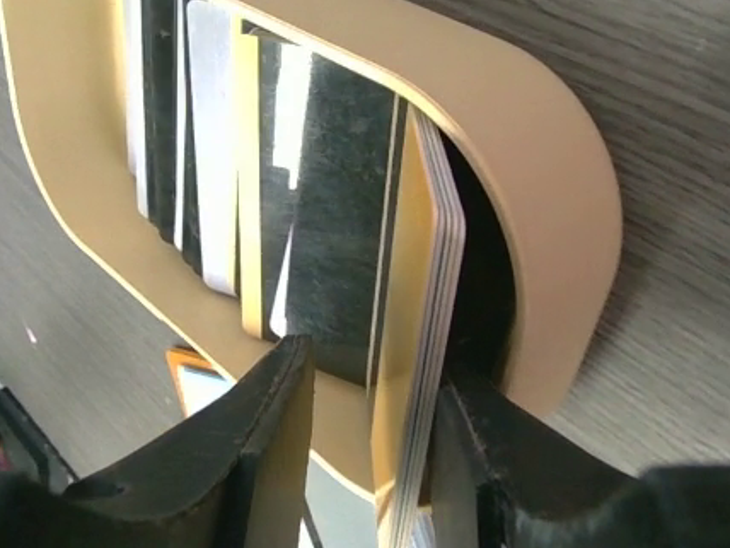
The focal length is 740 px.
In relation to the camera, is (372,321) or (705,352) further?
(372,321)

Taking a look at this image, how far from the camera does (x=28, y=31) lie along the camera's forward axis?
0.223 m

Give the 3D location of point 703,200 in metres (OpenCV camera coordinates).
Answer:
(0.063, -0.014, 0.134)

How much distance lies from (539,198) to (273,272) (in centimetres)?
8.6

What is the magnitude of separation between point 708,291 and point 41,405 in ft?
1.555

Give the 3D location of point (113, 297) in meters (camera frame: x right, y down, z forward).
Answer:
(-0.118, 0.011, 0.349)

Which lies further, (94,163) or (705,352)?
(94,163)

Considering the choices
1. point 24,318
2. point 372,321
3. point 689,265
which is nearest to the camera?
point 689,265

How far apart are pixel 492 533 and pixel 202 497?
2.6cm

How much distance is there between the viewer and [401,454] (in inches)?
5.17

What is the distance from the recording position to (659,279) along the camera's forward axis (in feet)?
0.481

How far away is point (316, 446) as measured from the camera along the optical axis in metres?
0.178

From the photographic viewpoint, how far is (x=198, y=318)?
0.694 feet

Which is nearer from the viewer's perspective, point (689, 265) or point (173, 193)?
point (689, 265)

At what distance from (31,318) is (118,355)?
11.4 cm

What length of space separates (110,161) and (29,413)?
1.166 ft

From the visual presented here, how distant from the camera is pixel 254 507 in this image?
0.078 m

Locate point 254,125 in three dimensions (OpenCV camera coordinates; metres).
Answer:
(-0.025, -0.034, 0.169)

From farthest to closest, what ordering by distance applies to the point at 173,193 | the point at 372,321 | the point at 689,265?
the point at 173,193 → the point at 372,321 → the point at 689,265

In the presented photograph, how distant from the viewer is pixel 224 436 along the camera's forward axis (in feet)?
0.300

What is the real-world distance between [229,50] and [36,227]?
0.867 ft

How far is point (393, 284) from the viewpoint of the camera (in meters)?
0.147

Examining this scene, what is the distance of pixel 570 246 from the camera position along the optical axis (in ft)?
0.414
